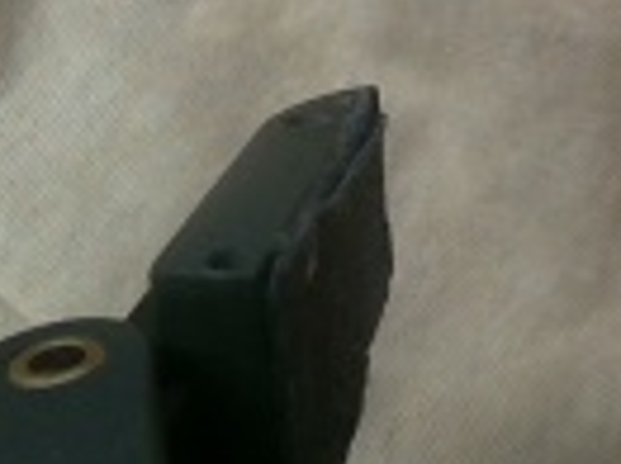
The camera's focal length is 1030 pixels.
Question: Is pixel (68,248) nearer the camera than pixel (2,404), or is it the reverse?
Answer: pixel (2,404)

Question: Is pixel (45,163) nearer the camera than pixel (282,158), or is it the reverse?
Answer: pixel (282,158)

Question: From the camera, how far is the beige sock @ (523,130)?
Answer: 126mm

